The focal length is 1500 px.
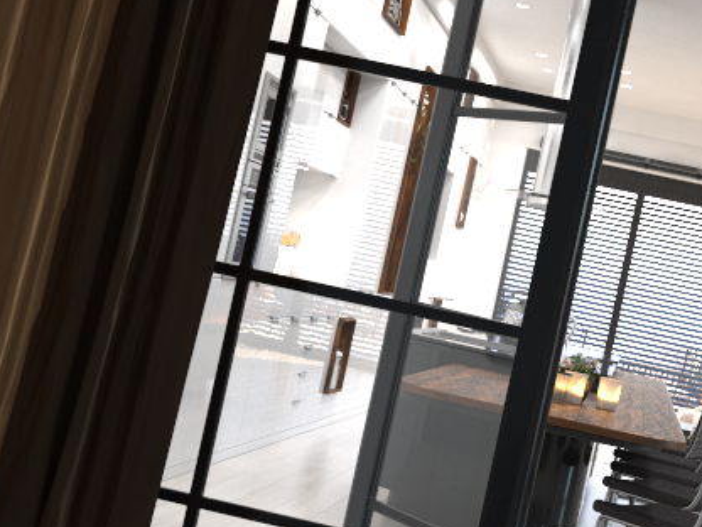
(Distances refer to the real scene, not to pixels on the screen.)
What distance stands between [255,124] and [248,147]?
0.06m

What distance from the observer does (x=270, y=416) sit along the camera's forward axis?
3.40 metres

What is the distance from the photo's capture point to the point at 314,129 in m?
3.41

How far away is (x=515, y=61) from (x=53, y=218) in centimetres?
105

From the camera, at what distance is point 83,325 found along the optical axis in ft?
10.3

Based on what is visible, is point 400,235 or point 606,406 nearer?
point 400,235

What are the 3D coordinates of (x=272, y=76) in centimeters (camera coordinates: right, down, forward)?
(-18, -42, 343)

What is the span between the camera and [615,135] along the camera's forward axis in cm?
1567

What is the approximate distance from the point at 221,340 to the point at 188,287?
16.7 inches

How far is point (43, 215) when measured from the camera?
315 cm

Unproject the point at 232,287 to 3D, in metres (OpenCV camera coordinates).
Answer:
(-0.26, 0.06, 3.43)

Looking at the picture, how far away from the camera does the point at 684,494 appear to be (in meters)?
6.67

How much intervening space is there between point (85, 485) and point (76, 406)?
163mm

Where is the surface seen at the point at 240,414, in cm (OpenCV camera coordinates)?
(-24, 34, 342)

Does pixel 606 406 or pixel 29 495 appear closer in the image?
pixel 29 495

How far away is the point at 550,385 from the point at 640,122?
500 inches

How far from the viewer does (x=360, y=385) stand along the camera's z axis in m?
3.37

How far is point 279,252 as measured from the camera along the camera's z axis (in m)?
3.41

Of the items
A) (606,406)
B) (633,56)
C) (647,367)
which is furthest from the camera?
(647,367)

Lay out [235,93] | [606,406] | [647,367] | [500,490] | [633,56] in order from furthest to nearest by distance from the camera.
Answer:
1. [647,367]
2. [633,56]
3. [606,406]
4. [500,490]
5. [235,93]

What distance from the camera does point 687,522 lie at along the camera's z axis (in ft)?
18.8

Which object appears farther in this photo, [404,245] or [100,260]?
[404,245]

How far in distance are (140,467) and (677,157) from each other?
1320 cm
